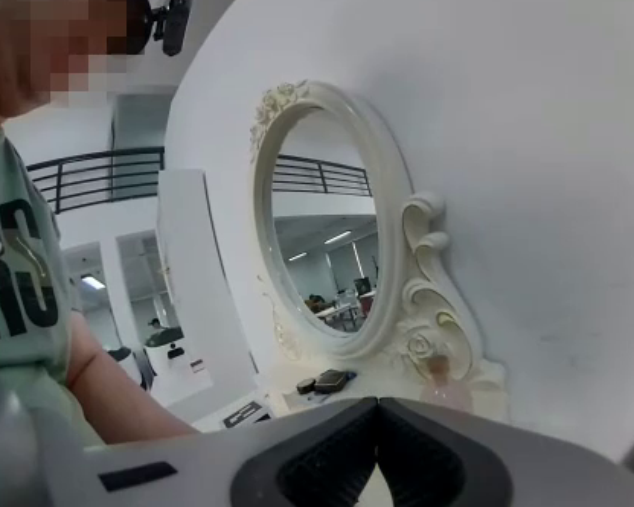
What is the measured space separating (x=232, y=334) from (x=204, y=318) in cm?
16.8

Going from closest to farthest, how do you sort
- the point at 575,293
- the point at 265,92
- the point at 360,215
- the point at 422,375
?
1. the point at 575,293
2. the point at 422,375
3. the point at 360,215
4. the point at 265,92

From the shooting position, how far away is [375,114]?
37.1 cm

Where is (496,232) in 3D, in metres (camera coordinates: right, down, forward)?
(0.234, -0.036, 0.249)

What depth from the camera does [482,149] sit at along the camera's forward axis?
24.9cm

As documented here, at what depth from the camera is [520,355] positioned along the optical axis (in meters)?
0.232

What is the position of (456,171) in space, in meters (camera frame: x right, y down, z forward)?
(0.190, -0.124, 0.283)

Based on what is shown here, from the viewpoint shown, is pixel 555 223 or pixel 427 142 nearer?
pixel 555 223

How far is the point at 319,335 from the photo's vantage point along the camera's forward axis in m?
0.602

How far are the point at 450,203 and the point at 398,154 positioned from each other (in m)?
0.120

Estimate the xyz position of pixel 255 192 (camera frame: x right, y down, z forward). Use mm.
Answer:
(-194, -190, 732)

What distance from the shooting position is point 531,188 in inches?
8.12

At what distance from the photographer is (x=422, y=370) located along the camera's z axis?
339 mm

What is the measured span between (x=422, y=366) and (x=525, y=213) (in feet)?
0.959

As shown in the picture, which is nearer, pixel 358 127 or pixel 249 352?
pixel 358 127

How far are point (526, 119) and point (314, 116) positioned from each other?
0.447m

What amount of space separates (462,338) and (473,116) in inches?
12.74

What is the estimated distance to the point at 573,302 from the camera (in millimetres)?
172

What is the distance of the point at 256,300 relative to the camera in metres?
0.942

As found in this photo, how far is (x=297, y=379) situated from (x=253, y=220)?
20.13 inches

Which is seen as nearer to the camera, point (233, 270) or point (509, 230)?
point (509, 230)

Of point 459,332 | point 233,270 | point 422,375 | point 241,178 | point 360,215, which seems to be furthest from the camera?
point 233,270

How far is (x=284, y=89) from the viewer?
0.515 metres
